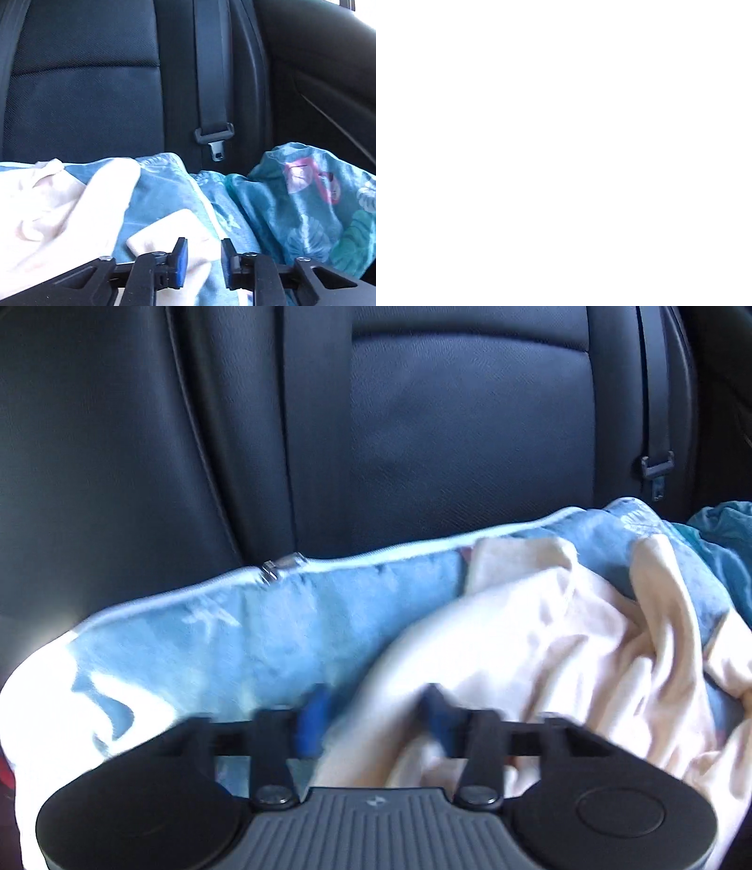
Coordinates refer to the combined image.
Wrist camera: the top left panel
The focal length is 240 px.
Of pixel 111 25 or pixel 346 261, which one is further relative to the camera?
pixel 111 25

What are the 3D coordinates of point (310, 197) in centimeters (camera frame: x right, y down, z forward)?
(13.5, 4.6, 23.9)

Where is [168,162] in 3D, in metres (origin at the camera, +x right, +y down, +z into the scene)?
(-0.027, 0.013, 0.347)

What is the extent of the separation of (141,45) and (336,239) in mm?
413

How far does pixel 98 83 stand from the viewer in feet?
1.283

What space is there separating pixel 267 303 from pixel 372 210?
0.598ft

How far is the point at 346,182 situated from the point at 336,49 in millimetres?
210

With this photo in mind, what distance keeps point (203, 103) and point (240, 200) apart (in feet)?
0.597

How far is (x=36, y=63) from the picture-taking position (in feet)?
1.113

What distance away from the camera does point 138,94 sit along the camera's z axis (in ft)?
1.375

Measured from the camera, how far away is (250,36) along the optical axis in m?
0.425

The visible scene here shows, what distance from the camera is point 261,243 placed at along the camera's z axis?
0.283 metres

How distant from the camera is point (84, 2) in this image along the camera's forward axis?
33.8 centimetres

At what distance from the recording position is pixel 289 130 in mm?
404

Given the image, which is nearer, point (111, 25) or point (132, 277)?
point (132, 277)

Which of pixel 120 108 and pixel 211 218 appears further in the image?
pixel 120 108

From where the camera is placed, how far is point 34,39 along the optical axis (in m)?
0.323
